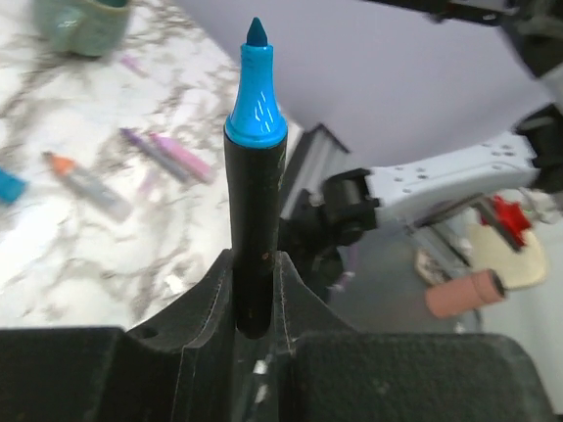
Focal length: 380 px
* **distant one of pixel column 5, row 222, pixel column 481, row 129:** pixel column 481, row 129
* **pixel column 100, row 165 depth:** 431 mm
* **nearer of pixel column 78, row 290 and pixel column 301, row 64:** pixel column 78, row 290
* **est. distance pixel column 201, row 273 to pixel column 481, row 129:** 592 mm
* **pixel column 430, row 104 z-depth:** 723 mm
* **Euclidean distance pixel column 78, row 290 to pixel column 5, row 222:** 89 mm
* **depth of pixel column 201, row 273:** 457 mm
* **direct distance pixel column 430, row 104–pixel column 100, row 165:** 586 mm
